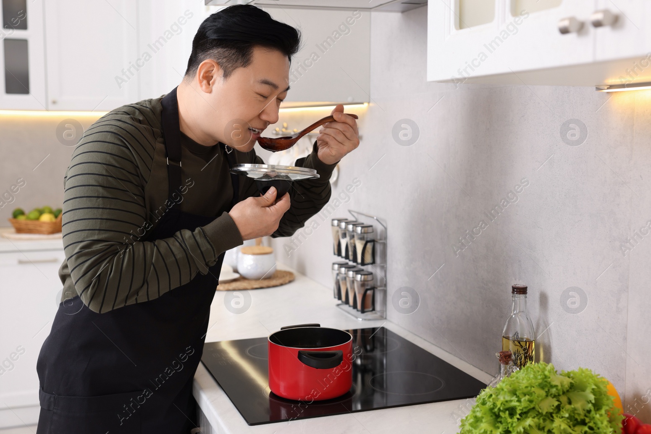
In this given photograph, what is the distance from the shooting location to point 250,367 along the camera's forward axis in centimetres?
135

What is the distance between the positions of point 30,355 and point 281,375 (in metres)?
1.93

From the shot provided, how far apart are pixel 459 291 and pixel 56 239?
1.97 meters

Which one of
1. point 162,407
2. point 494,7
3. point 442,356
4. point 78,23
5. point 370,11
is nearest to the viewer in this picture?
point 494,7

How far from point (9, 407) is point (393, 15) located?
91.2 inches

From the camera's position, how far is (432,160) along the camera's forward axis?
4.99 feet

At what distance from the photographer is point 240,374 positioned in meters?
1.30

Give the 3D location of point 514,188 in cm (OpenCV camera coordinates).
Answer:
(39, -6, 122)

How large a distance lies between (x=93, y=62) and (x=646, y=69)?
2623 millimetres

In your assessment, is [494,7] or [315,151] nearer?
[494,7]

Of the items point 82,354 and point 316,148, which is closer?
point 82,354

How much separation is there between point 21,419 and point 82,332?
184cm

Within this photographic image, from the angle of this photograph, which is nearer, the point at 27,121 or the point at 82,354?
the point at 82,354

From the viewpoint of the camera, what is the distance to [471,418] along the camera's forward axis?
0.82m

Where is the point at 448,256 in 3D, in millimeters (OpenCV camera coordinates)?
(303, 97, 1466)

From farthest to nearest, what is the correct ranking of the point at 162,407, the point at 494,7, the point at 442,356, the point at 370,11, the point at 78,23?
1. the point at 78,23
2. the point at 370,11
3. the point at 442,356
4. the point at 162,407
5. the point at 494,7

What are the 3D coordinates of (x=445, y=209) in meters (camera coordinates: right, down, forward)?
(0.30, -0.02, 1.47)

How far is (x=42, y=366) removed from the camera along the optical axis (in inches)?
48.7

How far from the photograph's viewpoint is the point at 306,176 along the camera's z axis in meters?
1.15

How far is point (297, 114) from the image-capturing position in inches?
96.5

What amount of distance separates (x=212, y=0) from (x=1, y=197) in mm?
2088

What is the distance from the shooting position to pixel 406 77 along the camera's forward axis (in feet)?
5.34

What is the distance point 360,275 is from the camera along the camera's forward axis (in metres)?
1.77
